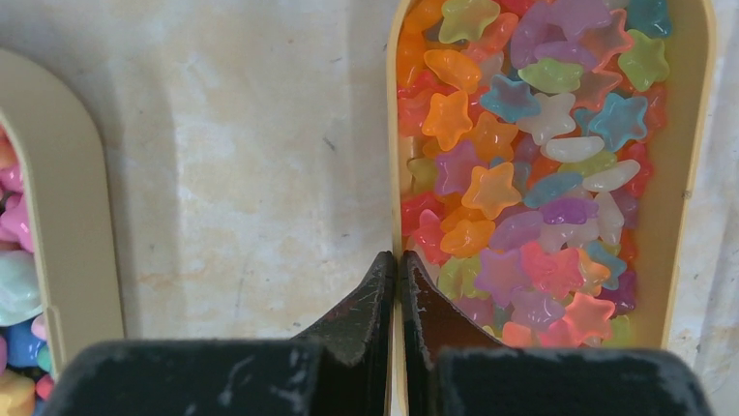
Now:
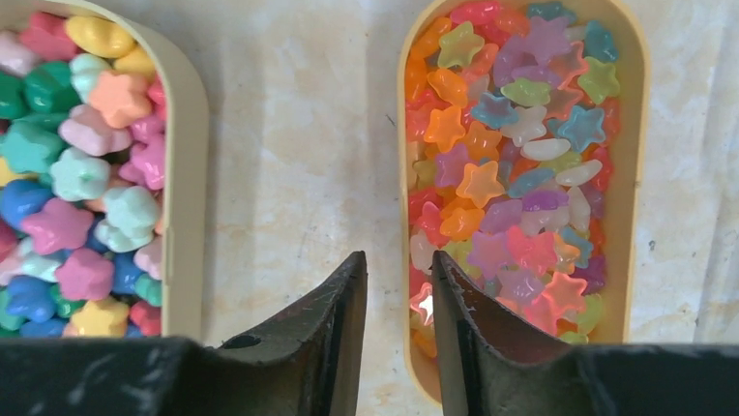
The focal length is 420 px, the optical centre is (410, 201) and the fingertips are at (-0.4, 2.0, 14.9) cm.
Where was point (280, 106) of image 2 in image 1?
[193, 135]
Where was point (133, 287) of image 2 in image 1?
[36, 359]
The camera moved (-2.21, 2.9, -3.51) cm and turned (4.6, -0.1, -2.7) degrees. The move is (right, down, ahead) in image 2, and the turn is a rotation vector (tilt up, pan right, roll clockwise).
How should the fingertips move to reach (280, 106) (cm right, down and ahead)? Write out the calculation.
In image 1: (193, 135)
Lens distortion: small
Corrected for the turn = (193, 135) rotated by (-4.6, 0.1, 2.7) degrees = (199, 159)
Parallax in x = 199 - 280 = -81 px
Pixels from centre = 199 - 410 = -211 px
Depth = (focal length * move right - pixels from centre * move ahead) / parallax = (420 * (-2.21) - (-211) * (-3.51)) / (-81) = (-928.2 - 740.61) / (-81) = -1668.81 / (-81) = 20.6 cm
Right of the camera = (x - centre x) * depth / focal length = (280 - 410) * 20.6 / 420 = -6.4 cm
Down from the camera = (y - centre y) * depth / focal length = (106 - 201) * 20.6 / 420 = -4.7 cm
From the fingertips = (right, down, depth) - fingertips = (-6.4, -4.7, 20.6) - (-0.4, 2.0, 14.9) = (-6.0, -6.7, 5.7) cm
Between the fingers? no
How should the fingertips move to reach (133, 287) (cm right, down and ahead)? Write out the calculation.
In image 1: (36, 359)
Lens distortion: small
Corrected for the turn = (36, 359) rotated by (-4.6, 0.1, 2.7) degrees = (17, 380)
Parallax in x = 17 - 133 = -116 px
Pixels from centre = 17 - 410 = -393 px
Depth = (focal length * move right - pixels from centre * move ahead) / parallax = (420 * (-2.21) - (-393) * (-3.51)) / (-116) = (-928.2 - 1379.43) / (-116) = -2307.63 / (-116) = 19.9 cm
Right of the camera ~ -13.3 cm
Down from the camera ~ 4.2 cm
From the fingertips = (right, down, depth) - fingertips = (-13.3, 4.2, 19.9) - (-0.4, 2.0, 14.9) = (-12.9, 2.2, 5.0) cm
Between the fingers? no
